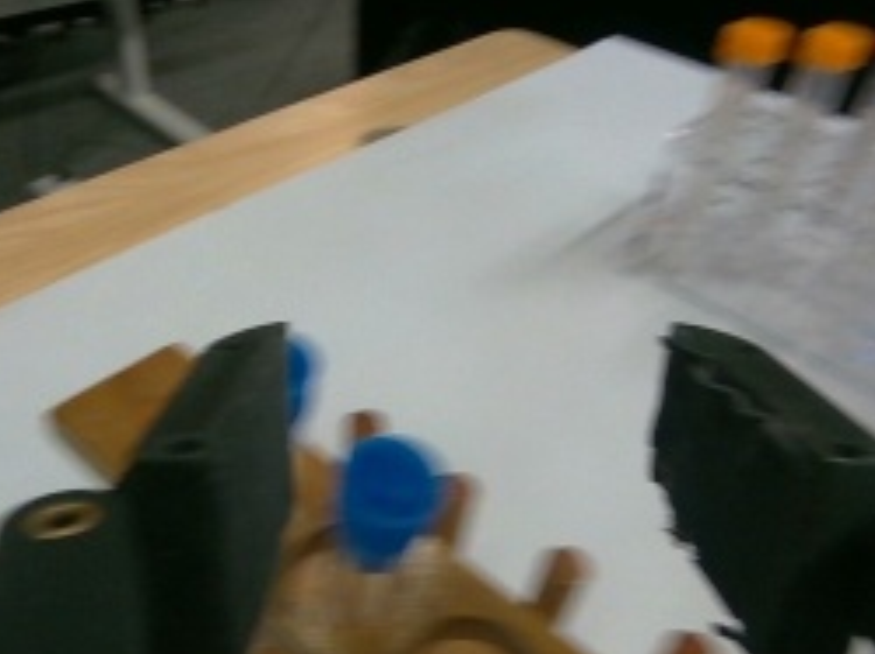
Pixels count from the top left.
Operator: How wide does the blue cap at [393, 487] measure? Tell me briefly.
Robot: Around 0.015 metres across.
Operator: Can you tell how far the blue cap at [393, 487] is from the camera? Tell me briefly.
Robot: About 0.116 metres from the camera.
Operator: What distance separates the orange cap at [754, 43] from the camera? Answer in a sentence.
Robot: It's about 0.295 metres away.
